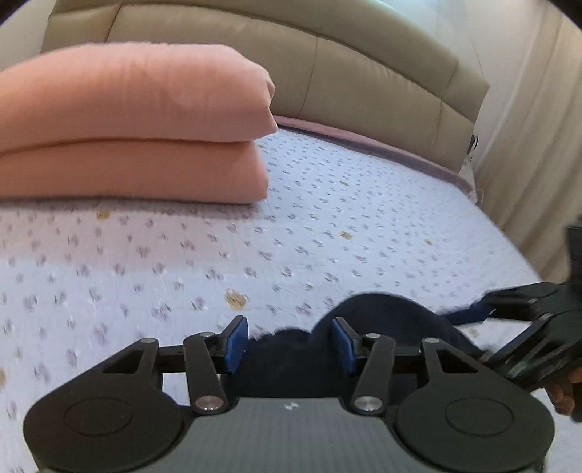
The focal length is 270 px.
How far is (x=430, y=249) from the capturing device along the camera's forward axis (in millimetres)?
385

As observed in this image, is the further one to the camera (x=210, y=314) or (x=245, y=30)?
(x=245, y=30)

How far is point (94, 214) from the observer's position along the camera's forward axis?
226mm

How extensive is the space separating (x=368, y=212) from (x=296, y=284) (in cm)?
21.7

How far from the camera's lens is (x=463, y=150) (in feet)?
3.445

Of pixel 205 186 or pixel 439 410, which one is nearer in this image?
pixel 439 410

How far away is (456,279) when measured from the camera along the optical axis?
34.8 centimetres

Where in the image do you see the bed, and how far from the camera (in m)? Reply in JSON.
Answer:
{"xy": [327, 233], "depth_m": 0.319}

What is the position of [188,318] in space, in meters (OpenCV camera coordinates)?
(-0.073, 0.047, 0.181)

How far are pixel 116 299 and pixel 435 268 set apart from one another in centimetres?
38.3

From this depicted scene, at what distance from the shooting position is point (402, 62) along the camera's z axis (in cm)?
77.3

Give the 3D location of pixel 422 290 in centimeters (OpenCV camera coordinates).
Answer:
(15.9, 4.5, 29.6)

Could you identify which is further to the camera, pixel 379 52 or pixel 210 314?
pixel 379 52

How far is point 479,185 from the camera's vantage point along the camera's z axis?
1.420m

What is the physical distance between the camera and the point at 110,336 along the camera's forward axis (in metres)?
0.148

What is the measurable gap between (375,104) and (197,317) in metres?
0.950

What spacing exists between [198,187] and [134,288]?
134 mm

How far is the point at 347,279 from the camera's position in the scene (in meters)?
0.266
